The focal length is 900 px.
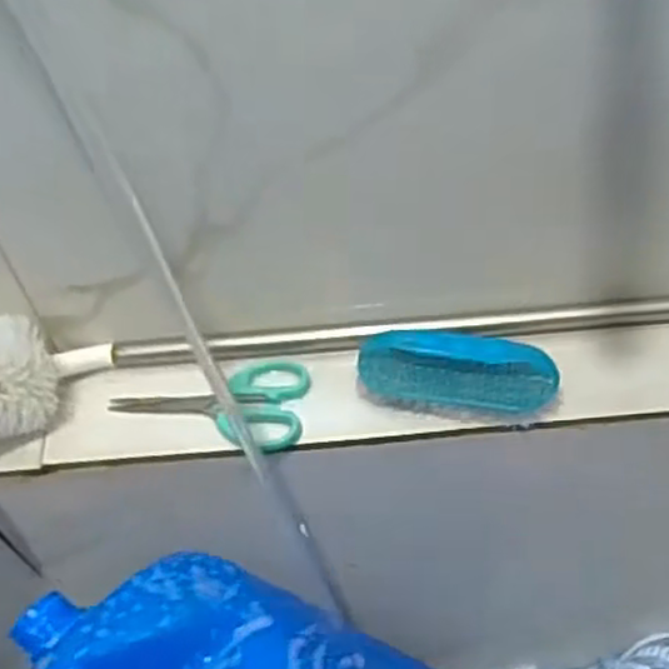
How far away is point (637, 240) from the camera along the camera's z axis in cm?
55.6

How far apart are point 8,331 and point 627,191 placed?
37.6cm

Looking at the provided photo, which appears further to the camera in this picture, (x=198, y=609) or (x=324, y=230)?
(x=324, y=230)

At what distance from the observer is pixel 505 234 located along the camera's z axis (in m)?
0.554

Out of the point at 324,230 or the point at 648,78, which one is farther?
the point at 324,230

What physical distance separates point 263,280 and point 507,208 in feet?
0.521

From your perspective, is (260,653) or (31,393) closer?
(260,653)

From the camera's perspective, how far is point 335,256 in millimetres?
574

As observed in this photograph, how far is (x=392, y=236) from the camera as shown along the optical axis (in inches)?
22.31

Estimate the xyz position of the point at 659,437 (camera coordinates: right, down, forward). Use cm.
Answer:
(30.3, 9.5, 80.6)

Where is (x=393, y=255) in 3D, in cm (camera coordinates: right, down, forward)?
(3.8, -4.9, 57.5)

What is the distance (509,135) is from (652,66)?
0.083 metres

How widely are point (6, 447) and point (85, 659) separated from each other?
6.50 inches

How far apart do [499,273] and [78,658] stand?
1.079 ft

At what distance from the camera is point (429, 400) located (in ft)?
1.814

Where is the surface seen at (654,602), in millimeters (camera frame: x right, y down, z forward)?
(302, 252, 803)

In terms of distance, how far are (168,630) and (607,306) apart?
33.9 centimetres

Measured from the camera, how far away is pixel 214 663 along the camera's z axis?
1.607 ft

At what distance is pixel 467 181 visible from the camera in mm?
532

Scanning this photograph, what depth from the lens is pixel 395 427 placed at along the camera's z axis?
56.4 centimetres

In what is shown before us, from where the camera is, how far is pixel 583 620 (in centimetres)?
83.8
